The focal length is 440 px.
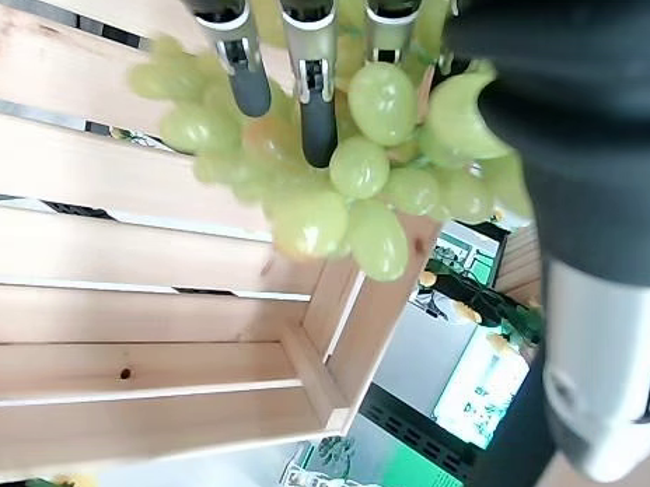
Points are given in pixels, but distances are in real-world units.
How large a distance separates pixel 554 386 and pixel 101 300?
359 millimetres

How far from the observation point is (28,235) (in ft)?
1.061

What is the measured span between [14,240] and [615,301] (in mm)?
361

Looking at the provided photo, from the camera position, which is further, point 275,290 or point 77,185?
point 275,290

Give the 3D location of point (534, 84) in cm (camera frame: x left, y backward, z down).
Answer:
(-3.0, -6.1, -2.3)

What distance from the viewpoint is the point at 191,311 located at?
1.337 ft

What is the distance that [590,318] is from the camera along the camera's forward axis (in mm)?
75

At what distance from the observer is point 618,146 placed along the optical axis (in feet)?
0.179

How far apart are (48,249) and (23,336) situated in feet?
0.252

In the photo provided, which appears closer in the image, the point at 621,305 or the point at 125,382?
the point at 621,305

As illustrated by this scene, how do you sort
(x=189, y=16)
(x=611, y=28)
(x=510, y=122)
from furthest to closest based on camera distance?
(x=189, y=16), (x=510, y=122), (x=611, y=28)

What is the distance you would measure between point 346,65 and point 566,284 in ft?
0.373

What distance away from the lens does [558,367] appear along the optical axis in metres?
0.087

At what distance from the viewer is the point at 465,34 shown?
0.207 feet

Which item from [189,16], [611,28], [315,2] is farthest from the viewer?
[189,16]

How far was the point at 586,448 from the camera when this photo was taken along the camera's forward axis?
0.296ft

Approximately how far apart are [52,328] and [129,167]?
14.5cm

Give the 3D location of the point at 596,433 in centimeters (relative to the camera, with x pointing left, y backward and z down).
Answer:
(-5.6, -8.7, 4.0)

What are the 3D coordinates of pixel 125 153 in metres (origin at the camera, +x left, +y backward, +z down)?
(0.139, -0.322, -0.063)

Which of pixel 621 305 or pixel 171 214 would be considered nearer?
pixel 621 305

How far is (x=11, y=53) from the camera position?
0.889 feet

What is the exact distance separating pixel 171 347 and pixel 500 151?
1.159 feet

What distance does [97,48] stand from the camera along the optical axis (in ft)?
0.941
